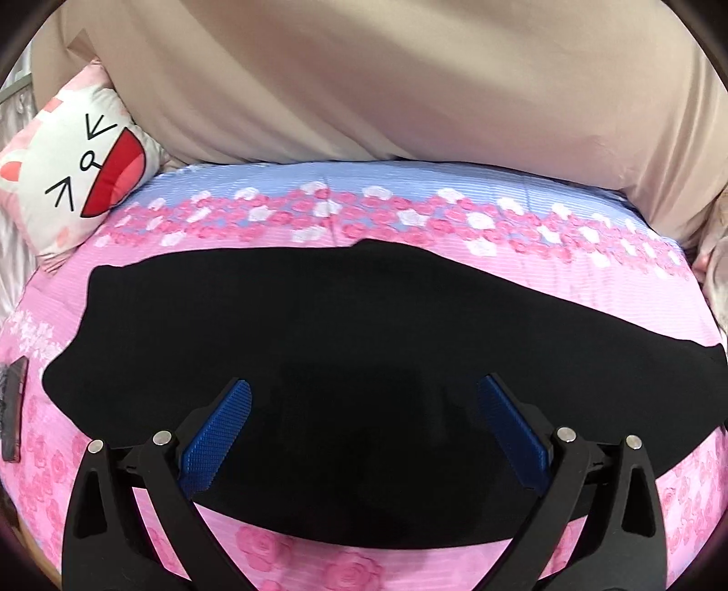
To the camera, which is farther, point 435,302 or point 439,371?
point 435,302

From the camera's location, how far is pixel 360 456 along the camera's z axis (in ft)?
0.462

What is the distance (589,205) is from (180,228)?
26.11 inches

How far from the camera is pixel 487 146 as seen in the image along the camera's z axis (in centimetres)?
32.8

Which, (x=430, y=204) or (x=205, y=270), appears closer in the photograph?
(x=205, y=270)

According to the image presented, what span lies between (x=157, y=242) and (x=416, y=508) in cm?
40.9

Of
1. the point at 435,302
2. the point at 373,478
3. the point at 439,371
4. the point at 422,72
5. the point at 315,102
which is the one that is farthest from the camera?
the point at 315,102

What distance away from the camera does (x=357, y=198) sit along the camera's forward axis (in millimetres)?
351

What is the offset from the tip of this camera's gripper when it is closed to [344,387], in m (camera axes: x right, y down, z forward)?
(-0.011, 0.022, 0.037)

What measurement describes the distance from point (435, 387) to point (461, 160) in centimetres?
36.3

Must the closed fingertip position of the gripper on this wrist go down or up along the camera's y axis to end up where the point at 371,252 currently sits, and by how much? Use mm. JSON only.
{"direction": "up", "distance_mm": 70}

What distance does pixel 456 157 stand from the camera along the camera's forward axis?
37.4cm

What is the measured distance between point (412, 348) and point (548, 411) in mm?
113

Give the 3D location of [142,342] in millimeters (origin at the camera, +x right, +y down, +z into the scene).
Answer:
(-181, 38, 175)

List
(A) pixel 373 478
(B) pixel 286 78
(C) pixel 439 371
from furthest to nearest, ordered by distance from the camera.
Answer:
(B) pixel 286 78 > (C) pixel 439 371 > (A) pixel 373 478

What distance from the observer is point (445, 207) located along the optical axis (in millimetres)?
341

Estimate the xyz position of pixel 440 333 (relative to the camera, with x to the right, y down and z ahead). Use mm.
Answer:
(55, 27, 192)

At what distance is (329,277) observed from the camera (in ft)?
0.695

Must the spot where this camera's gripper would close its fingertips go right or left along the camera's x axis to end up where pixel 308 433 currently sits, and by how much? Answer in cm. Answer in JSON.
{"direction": "left", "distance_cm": 3.1}

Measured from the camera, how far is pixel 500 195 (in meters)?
0.362

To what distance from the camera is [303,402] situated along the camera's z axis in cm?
16.0

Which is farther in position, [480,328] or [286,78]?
[286,78]

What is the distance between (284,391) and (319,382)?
0.077 ft

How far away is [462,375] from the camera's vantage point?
0.567 feet

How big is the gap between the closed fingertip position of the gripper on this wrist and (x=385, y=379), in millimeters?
47

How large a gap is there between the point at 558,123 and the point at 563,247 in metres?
0.170

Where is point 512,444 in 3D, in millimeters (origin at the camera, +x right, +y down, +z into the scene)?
(51, 51, 76)
